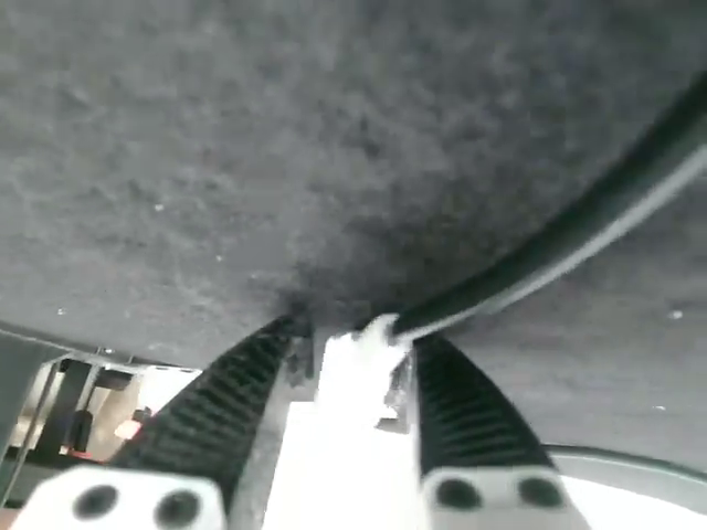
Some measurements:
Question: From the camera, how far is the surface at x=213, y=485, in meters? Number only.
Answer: 0.078

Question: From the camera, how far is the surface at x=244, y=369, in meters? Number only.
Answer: 0.105

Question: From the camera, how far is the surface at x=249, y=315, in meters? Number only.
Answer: 0.133

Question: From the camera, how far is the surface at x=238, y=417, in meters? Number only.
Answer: 0.093

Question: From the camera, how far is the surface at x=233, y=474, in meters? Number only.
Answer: 0.082

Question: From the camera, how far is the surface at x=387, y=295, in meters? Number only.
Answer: 0.102

